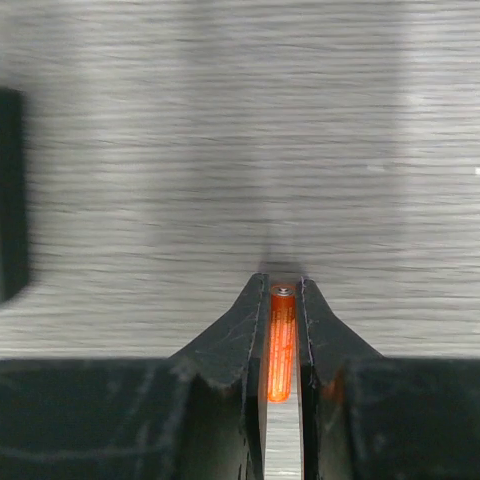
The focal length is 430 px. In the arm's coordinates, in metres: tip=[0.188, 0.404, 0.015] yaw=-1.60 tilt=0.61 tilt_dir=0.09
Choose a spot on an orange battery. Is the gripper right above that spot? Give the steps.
Orange battery: at (283, 304)
Going straight down, the gripper lands at: (285, 287)
Offset right in the image ~ 0.003 m
Offset up in the image ~ 0.006 m, after correcting for the viewing angle (in raw pixels, the point is below the landing spot)
Image right, in the arm's axes = (cos(yaw), sin(yaw)) = (cos(-1.60), sin(-1.60)) = (-0.029, -1.000)
Image up, in the arm's axes = (-sin(yaw), cos(yaw)) = (1.000, -0.029)
Move = offset right * image right + offset up * image up = 0.003 * (-0.029, -1.000) + 0.006 * (1.000, -0.029) = (0.006, -0.003) m
Target = tip + move = (0.188, 0.404) + (0.006, -0.003) = (0.194, 0.401) m
Distance to move = sqrt(0.006**2 + (-0.003)**2) = 0.007 m
Lined up (within 0.02 m)? 0.007 < 0.02, so yes
